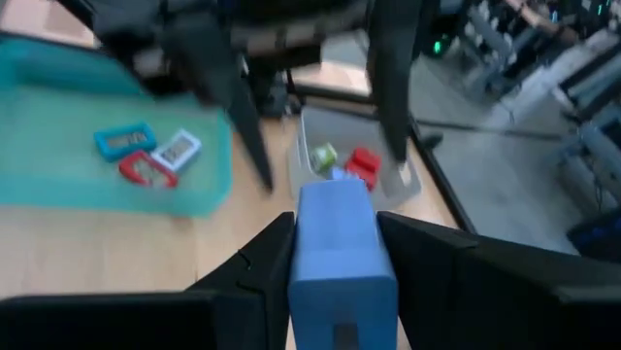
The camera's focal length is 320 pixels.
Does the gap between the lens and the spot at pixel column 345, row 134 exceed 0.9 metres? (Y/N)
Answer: N
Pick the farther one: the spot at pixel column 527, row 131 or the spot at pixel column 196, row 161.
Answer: the spot at pixel column 527, row 131
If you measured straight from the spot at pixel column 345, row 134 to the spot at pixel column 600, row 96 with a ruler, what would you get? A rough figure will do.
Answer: 4.6 metres
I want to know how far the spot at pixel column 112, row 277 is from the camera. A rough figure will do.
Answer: 0.3 metres
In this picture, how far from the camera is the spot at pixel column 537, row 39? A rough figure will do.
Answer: 2.8 metres
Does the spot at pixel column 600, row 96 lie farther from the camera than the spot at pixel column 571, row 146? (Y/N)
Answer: Y
